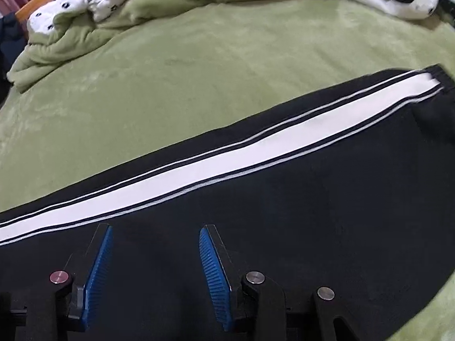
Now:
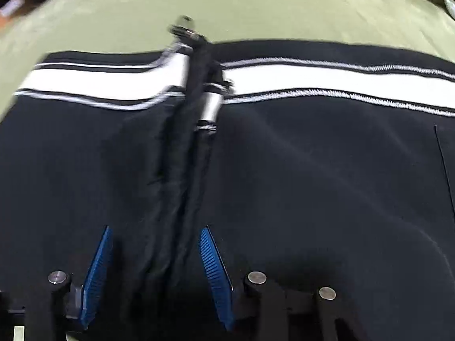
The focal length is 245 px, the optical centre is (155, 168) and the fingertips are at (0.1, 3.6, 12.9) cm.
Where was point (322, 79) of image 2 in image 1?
[205, 169]
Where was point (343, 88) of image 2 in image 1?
[221, 172]
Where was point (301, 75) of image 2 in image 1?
[188, 172]
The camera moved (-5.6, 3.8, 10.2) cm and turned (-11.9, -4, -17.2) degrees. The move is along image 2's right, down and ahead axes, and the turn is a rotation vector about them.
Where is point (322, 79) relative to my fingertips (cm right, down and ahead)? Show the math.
Same point in image 1: (205, 169)
Lens distortion: too large to triangulate
Depth by eye ≈ 14.8 cm
Right of the camera ≈ 12.9 cm
Down from the camera ≈ -6.9 cm
Offset = (right, down, depth) - fingertips = (12.9, -6.9, 14.8) - (0.1, 3.6, 12.9) = (12.8, -10.5, 1.9) cm
Between the fingers? no
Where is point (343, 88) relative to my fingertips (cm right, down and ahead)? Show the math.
Same point in image 1: (221, 172)
Lens distortion: too large to triangulate
Depth by eye ≈ 13.8 cm
Right of the camera ≈ 14.3 cm
Down from the camera ≈ -6.1 cm
Offset = (right, down, depth) - fingertips = (14.3, -6.1, 13.8) - (0.1, 3.6, 12.9) = (14.2, -9.7, 0.9) cm
Between the fingers? no
